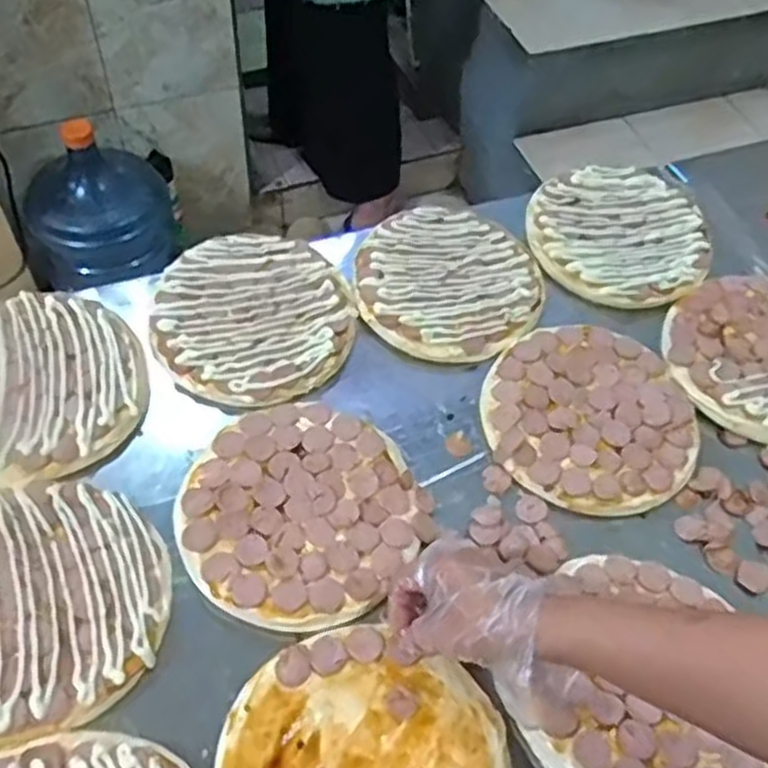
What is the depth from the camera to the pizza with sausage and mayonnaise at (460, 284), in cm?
81.8
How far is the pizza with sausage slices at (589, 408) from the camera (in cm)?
73.1
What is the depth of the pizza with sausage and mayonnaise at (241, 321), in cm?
77.0
